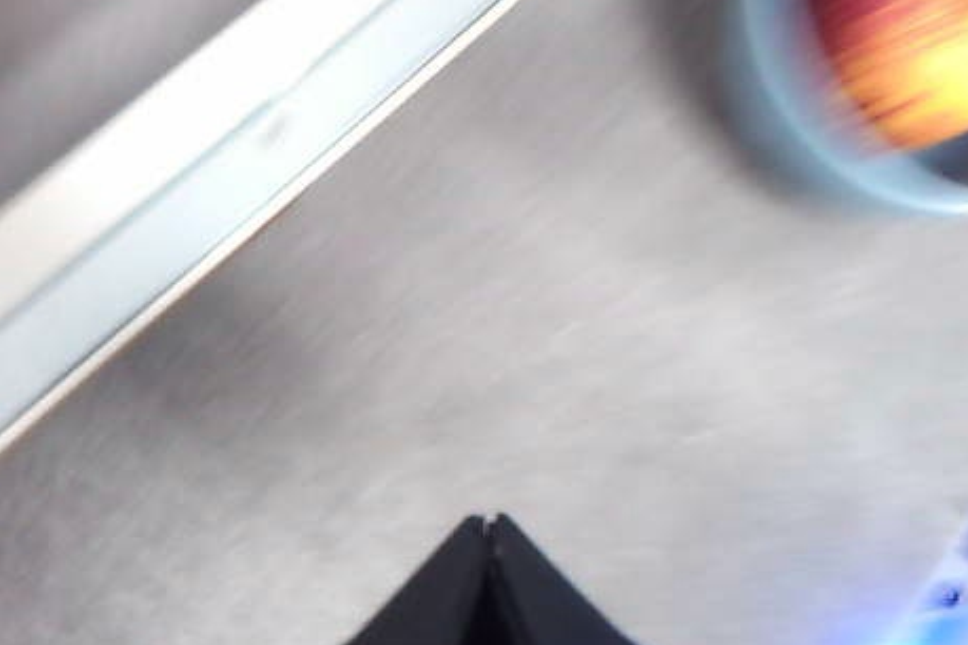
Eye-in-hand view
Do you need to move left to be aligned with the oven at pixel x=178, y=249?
Yes.
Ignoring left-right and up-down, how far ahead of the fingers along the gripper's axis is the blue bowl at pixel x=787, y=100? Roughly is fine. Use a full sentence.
The approach depth from the fingertips to the blue bowl at pixel x=787, y=100 is about 19 cm.
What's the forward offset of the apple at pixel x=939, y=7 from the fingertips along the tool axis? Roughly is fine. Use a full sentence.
Measured along the approach axis, the fingertips are short of the apple at pixel x=939, y=7 by 18 cm.
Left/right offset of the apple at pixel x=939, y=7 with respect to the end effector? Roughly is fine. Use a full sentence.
Taken left-right from the claw, the apple at pixel x=939, y=7 is located 12 cm right.
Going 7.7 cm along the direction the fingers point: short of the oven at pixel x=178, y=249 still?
Yes.
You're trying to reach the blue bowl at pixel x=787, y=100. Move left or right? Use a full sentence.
To center on the blue bowl at pixel x=787, y=100, the arm must translate right.
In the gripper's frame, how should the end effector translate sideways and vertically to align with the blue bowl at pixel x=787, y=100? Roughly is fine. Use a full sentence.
The sideways and vertical offset from the gripper's axis to the blue bowl at pixel x=787, y=100 is 9 cm right and 4 cm up.
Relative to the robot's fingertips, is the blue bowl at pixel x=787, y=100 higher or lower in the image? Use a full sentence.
The blue bowl at pixel x=787, y=100 is higher in the image.
